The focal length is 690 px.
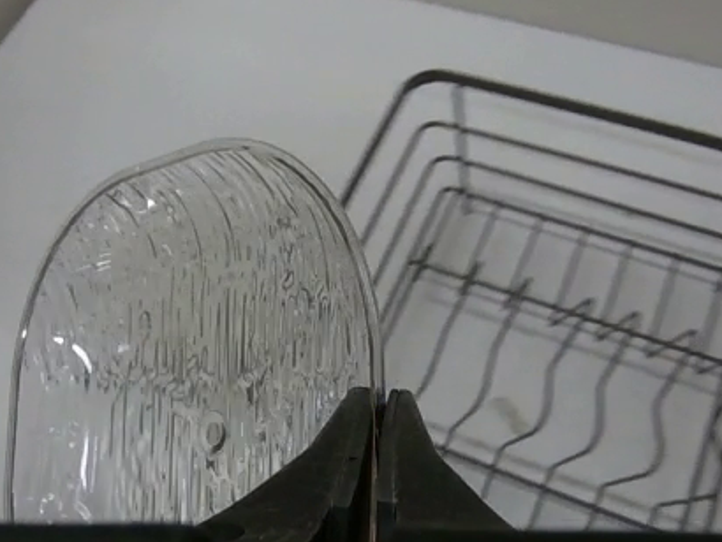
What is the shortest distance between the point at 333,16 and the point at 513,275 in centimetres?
28.8

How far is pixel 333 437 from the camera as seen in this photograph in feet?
0.365

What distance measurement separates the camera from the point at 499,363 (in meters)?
0.439

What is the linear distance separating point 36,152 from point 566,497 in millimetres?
495

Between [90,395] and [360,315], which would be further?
[90,395]

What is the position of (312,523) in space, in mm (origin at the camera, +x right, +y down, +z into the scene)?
(-5, 28, 77)

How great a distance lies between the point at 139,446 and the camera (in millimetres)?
189

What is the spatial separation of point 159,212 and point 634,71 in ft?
1.468

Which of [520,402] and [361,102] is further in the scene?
[361,102]

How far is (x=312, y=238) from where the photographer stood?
17.2 centimetres

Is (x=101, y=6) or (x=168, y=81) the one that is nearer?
(x=168, y=81)

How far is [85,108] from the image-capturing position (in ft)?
1.991

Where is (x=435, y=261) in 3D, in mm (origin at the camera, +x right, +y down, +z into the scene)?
(53, -6, 482)

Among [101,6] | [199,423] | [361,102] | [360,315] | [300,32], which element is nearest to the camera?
[360,315]

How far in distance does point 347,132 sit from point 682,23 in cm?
25.8

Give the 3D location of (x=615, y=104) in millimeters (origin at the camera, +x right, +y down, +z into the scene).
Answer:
(191, -125, 514)

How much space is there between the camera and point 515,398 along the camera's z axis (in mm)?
426

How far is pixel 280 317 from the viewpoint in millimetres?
173

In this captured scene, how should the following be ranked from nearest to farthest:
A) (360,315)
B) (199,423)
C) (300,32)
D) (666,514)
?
(360,315), (199,423), (666,514), (300,32)

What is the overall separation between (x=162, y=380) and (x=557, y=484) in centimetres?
28.7

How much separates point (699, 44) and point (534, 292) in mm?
230

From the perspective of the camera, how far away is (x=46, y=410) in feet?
0.682

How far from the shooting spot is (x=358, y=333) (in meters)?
0.159
